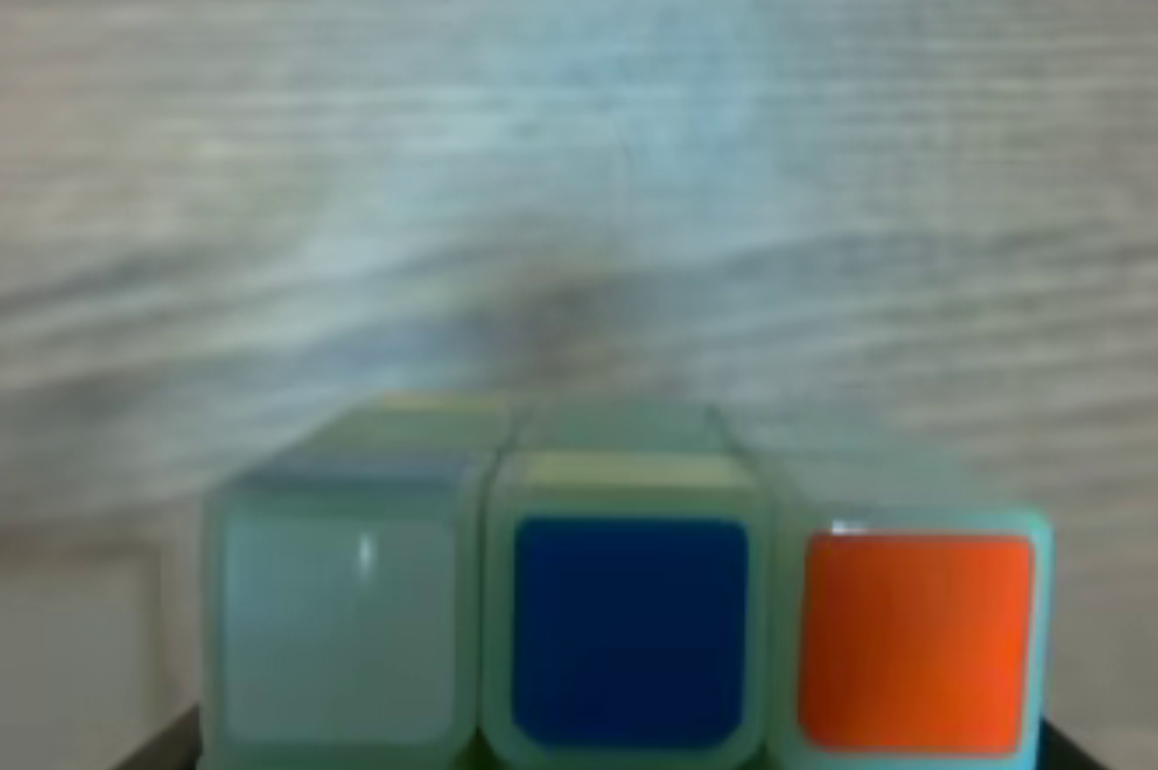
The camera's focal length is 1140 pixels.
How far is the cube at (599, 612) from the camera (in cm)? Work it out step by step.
True size ~ 1.7 cm
Edges: (488, 612), (760, 612)
Size in pixels = 760 - 488 = 272 px
Depth = focal length * true size / size in pixels = 1140 * 1.7 / 272 = 7.1 cm
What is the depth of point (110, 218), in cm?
25.8
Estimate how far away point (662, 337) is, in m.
0.26
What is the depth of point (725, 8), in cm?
26.0
